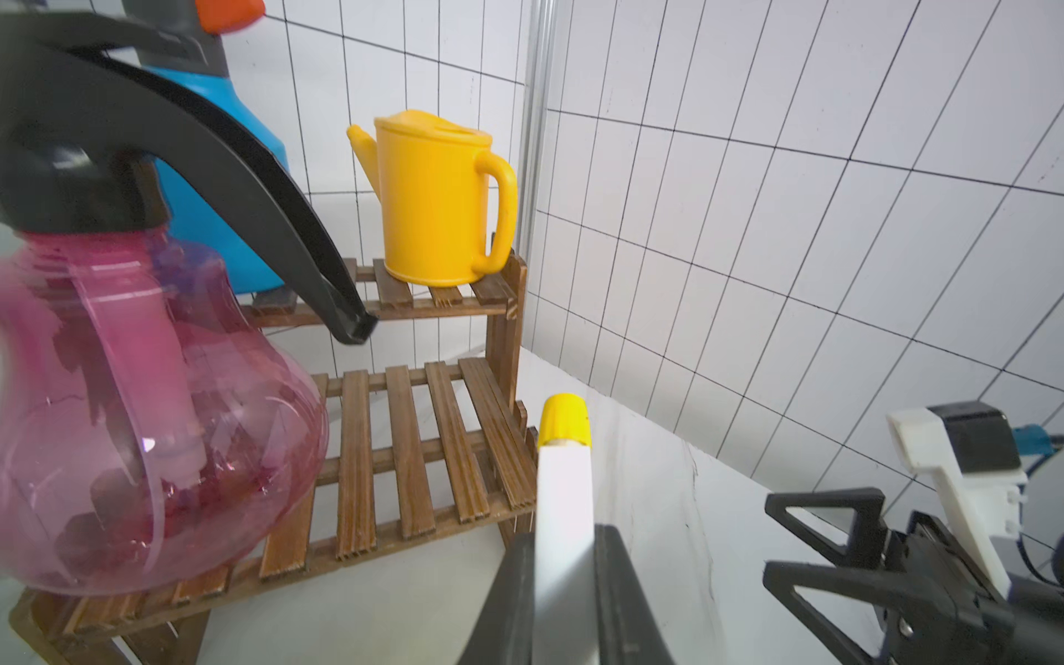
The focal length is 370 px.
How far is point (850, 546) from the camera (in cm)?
26.9
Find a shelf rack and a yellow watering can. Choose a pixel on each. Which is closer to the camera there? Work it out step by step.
Shelf rack: at (403, 431), depth ≈ 33.3 cm
Yellow watering can: at (438, 202), depth ≈ 29.4 cm
Comparison: 29.4 < 33.3
Closer: yellow watering can
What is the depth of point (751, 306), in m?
0.54
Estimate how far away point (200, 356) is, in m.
0.18
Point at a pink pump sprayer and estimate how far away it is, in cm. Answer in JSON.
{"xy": [143, 431], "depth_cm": 16.4}
